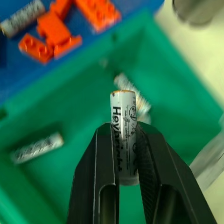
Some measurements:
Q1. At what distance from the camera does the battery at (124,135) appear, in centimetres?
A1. I'd say 8.9 cm.

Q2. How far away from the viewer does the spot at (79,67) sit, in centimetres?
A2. That's 11.6 cm.

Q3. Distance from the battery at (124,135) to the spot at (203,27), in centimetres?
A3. It comes to 23.5 cm.

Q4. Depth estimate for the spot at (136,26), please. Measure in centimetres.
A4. The depth is 13.2 cm.

